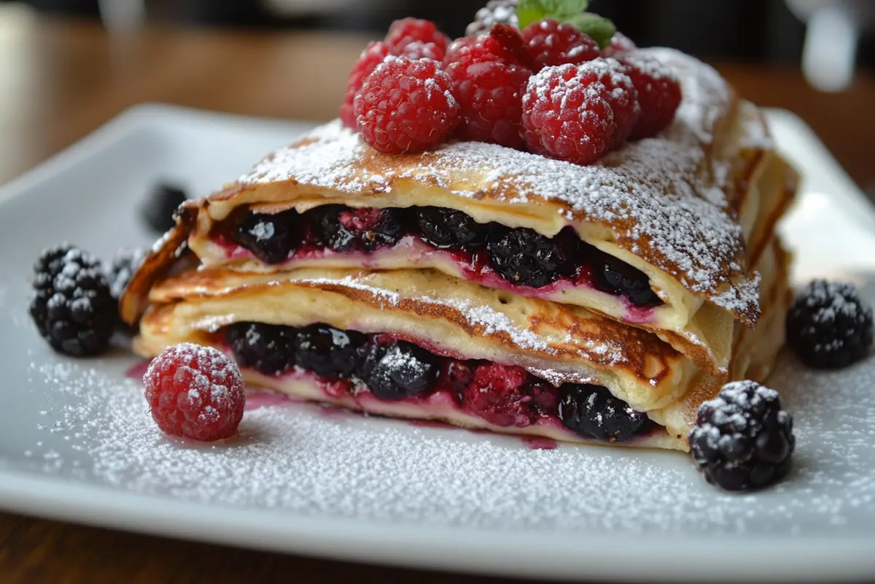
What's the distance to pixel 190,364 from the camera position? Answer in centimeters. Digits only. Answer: 27.6
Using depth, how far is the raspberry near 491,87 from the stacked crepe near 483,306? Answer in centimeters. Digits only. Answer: 4.2
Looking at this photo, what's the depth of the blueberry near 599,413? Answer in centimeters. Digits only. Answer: 27.8
